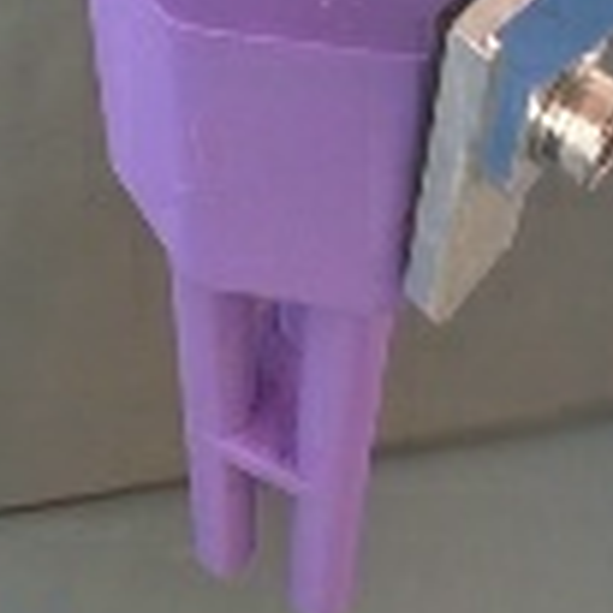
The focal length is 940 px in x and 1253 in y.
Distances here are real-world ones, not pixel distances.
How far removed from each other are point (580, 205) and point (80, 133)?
23.8 cm

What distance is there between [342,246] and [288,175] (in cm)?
1.4

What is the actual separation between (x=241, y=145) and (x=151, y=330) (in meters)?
0.293

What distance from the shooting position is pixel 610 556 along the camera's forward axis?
460 mm

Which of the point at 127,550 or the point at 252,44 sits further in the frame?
the point at 127,550

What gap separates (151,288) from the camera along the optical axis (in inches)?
16.49

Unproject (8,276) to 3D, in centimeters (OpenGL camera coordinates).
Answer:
(-13.1, 1.0, -40.3)

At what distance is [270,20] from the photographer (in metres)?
0.127

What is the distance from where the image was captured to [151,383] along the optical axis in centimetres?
42.8

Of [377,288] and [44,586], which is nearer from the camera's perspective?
[377,288]

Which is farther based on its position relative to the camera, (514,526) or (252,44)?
(514,526)

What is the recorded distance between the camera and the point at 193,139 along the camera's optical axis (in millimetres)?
138

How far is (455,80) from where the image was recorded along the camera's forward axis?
123 mm

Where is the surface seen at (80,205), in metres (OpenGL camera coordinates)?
(-0.099, 0.033, -0.404)

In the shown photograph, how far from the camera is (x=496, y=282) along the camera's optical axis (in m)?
0.457

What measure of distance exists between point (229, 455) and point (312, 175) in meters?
0.081

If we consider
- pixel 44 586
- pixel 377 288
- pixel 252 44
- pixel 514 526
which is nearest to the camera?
pixel 252 44

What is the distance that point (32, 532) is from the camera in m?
0.427

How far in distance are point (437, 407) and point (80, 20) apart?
21.8 cm

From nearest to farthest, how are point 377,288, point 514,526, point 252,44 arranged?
1. point 252,44
2. point 377,288
3. point 514,526

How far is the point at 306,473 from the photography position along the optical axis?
7.75 inches

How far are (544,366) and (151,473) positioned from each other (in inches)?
7.82

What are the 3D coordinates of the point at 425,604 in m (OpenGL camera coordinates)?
(0.055, -0.104, -0.438)
